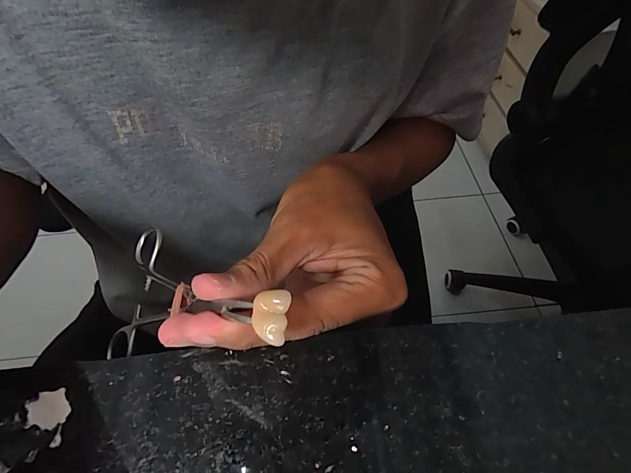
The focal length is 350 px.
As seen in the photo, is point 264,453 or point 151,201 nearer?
point 264,453

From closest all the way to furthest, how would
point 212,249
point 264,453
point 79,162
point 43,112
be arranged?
point 264,453
point 43,112
point 79,162
point 212,249

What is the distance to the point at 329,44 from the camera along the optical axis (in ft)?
0.63

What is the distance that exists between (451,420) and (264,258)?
0.09m

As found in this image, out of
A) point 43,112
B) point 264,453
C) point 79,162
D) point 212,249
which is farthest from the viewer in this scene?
point 212,249

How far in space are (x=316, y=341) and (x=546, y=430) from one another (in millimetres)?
82

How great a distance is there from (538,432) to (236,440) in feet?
0.33

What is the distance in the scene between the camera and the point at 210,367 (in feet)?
0.43

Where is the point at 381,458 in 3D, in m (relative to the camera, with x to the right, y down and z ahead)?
(0.021, 0.072, 0.113)

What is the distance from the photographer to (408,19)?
0.21 metres

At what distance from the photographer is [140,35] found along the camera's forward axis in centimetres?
15.8

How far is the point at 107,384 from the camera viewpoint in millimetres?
130

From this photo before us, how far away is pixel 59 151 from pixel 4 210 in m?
0.08

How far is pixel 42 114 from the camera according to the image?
197 mm

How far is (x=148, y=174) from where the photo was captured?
0.796ft

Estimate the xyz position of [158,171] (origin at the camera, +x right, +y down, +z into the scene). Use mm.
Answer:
(-111, -46, 245)

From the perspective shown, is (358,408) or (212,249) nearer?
(358,408)

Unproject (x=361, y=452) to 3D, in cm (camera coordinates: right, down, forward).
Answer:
(1.5, 7.1, 11.4)

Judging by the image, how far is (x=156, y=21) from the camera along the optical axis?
15.5 cm

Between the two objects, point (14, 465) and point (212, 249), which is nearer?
point (14, 465)

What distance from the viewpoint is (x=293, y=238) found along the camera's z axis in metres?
0.16

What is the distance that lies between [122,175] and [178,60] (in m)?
0.10

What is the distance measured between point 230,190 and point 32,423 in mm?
174
